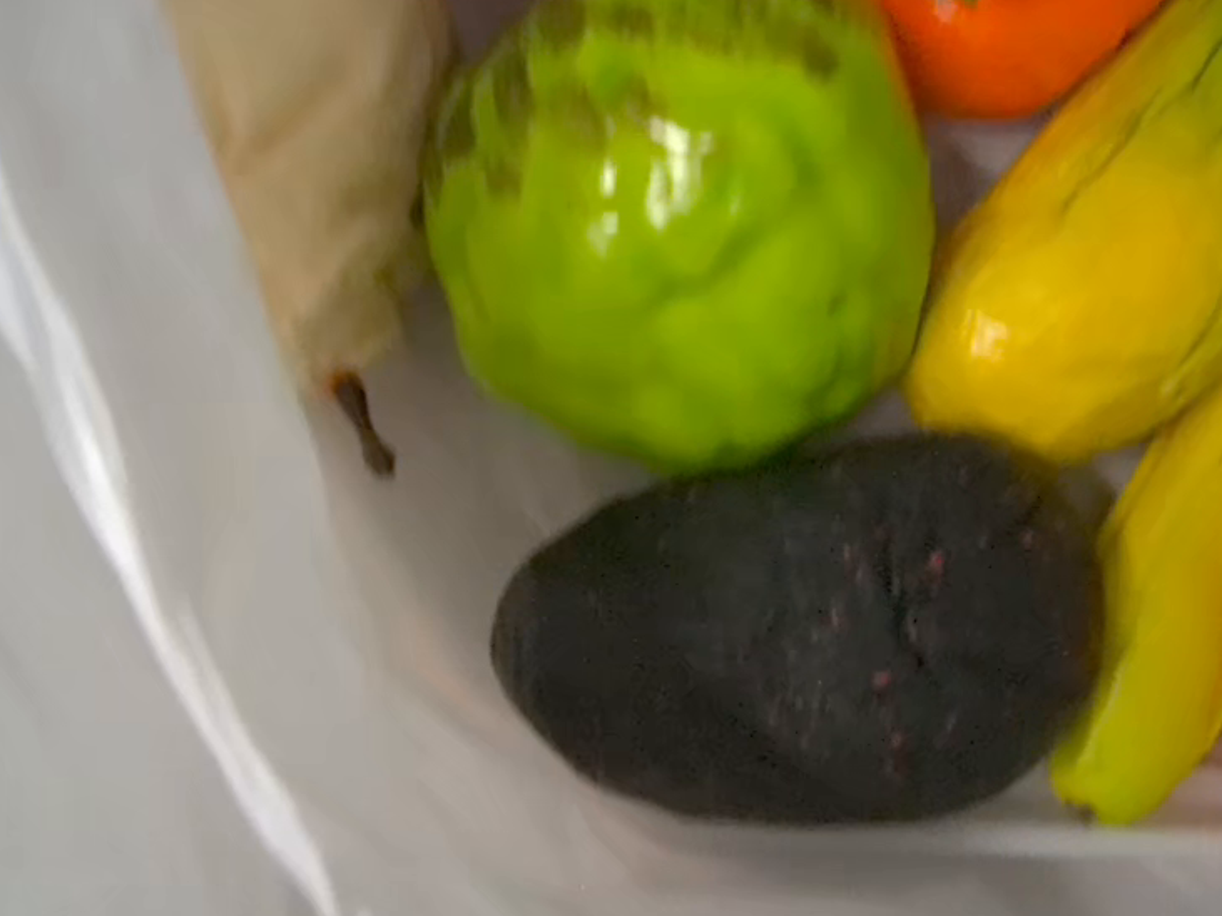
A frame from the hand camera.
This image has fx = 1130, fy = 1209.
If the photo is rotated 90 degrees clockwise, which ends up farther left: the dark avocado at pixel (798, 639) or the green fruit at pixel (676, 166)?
the dark avocado
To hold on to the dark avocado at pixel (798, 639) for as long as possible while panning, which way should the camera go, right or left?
right
